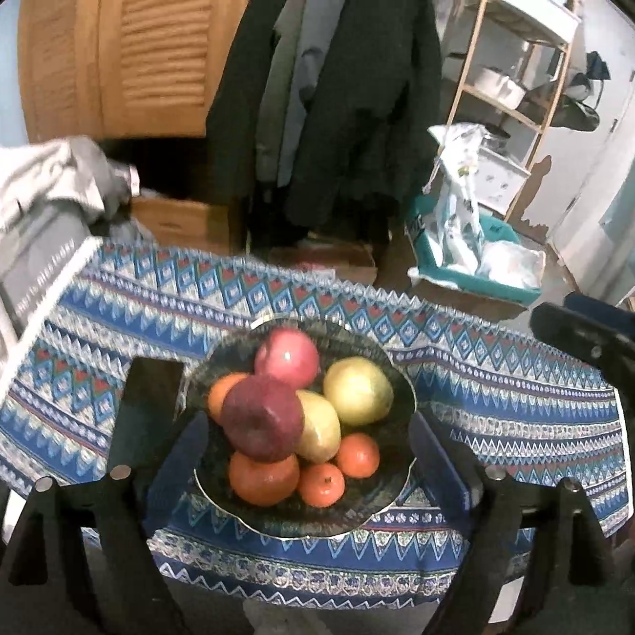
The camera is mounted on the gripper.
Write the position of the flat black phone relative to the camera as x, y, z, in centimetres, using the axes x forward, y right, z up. [29.3, -17.7, -9.1]
